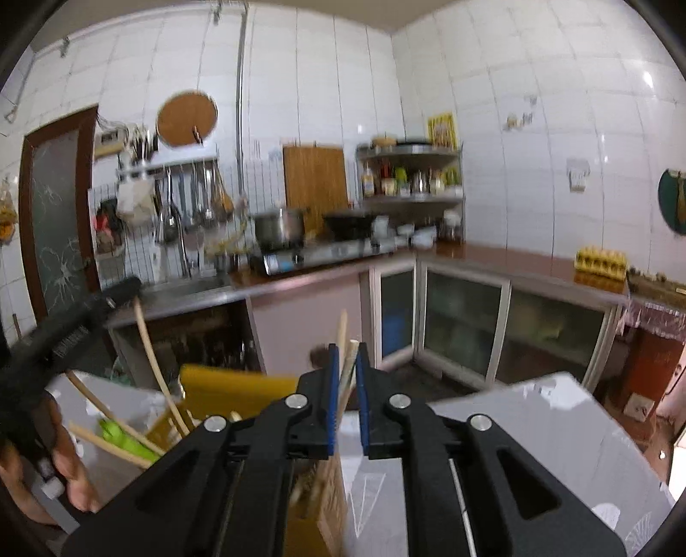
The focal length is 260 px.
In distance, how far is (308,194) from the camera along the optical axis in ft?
5.230

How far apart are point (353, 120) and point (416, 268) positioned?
46.57 inches

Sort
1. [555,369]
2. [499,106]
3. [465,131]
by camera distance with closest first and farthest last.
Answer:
1. [555,369]
2. [499,106]
3. [465,131]

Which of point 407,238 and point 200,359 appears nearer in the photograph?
point 200,359

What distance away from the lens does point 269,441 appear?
0.058m

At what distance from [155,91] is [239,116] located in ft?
1.940

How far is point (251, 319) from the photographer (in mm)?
1004

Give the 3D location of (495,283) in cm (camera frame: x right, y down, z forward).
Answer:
(66.3, 0.8, 102.2)

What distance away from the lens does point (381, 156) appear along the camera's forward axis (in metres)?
1.688

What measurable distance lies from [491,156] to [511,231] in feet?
1.656

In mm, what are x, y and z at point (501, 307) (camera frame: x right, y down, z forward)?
(697, 117, 1021)

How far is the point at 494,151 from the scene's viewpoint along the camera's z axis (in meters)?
1.352

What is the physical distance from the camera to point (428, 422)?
65mm

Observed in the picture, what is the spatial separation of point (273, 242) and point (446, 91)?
1661 millimetres

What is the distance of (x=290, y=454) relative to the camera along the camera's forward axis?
62 millimetres

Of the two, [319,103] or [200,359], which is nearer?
[200,359]

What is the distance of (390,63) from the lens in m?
1.722
